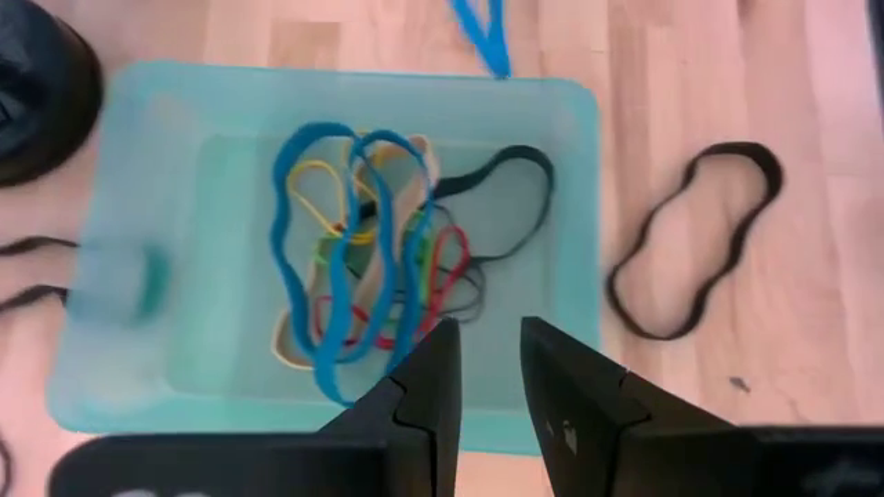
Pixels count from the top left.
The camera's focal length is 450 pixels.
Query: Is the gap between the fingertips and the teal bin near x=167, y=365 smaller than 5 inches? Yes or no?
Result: No
